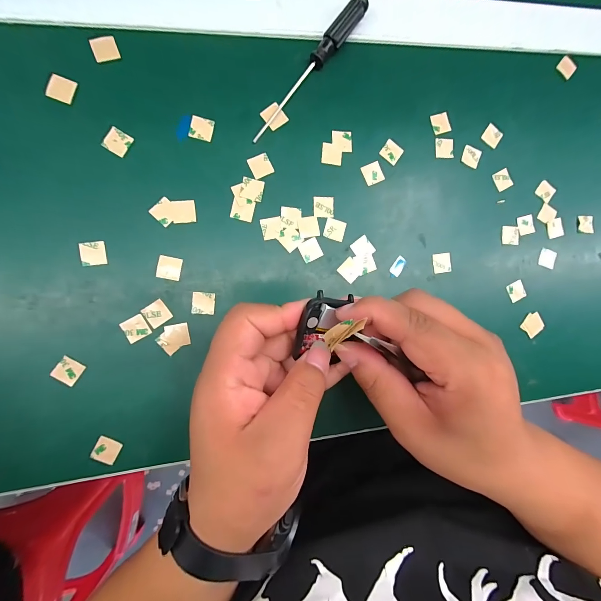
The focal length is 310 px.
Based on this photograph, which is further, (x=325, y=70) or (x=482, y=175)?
(x=482, y=175)

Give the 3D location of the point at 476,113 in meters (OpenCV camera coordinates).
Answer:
(0.145, -0.154, 0.248)

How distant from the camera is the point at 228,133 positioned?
0.723ft

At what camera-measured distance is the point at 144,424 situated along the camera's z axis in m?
0.216

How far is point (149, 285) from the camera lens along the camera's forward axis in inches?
8.38

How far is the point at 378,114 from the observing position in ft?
0.772

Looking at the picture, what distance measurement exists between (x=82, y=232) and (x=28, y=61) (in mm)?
114

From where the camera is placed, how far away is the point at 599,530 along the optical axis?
181 millimetres

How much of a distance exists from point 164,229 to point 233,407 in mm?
133

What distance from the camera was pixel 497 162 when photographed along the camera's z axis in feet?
0.825

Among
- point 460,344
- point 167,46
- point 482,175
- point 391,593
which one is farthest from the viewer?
point 482,175

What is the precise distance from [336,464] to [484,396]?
23.2 cm

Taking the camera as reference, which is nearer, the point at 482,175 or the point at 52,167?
the point at 52,167

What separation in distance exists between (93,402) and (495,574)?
11.31 inches

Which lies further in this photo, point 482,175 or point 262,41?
point 482,175

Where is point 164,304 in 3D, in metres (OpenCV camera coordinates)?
(-0.093, 0.003, 0.215)

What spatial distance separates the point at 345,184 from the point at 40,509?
76.5 cm

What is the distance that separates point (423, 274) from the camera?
0.794 feet

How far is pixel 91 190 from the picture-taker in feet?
0.689

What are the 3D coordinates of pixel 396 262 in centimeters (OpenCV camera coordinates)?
(7.6, -3.0, 24.0)

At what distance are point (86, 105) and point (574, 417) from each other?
1444mm

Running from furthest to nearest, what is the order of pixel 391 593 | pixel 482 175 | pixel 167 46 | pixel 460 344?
pixel 482 175 → pixel 167 46 → pixel 391 593 → pixel 460 344

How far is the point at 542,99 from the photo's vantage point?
0.262 m
